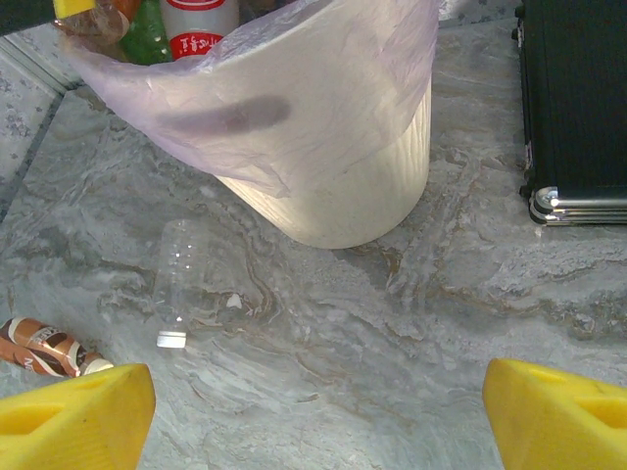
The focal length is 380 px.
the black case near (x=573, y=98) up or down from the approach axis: Up.
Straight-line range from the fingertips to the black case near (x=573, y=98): 41.3 centimeters.
